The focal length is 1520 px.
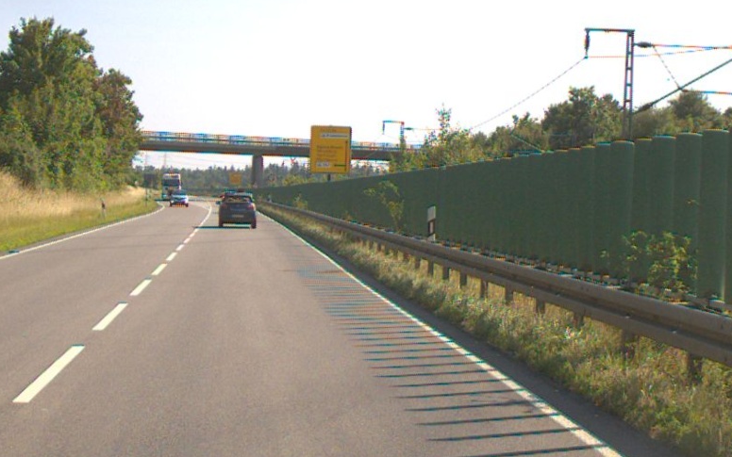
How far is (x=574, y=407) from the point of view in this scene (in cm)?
1124

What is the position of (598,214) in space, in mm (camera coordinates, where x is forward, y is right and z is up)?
(14817, 2232, 133)

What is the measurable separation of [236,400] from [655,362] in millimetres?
3962

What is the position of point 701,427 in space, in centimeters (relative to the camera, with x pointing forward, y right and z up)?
(997, 215, -121)

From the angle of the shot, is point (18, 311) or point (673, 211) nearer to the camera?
point (673, 211)

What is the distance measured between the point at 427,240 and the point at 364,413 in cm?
1474

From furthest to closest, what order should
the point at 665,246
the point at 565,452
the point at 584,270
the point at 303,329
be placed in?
the point at 303,329
the point at 584,270
the point at 665,246
the point at 565,452

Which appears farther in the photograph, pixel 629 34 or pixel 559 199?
pixel 629 34

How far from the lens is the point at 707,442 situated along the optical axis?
9226 mm

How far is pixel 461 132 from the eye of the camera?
4639cm

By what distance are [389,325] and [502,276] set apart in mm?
1479

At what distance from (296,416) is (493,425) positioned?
4.47 feet

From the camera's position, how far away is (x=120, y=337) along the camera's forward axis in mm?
16505

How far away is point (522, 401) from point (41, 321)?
8483 mm

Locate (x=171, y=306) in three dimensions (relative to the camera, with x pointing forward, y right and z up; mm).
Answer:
(21410, -2752, -1048)

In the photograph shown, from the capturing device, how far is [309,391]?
478 inches

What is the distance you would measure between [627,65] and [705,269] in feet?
131

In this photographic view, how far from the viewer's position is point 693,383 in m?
11.7

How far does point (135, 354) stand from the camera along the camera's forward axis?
14740 millimetres

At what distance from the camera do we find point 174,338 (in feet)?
54.2

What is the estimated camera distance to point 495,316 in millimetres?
18416

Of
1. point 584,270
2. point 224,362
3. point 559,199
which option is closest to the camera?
point 224,362

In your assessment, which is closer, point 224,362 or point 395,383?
point 395,383
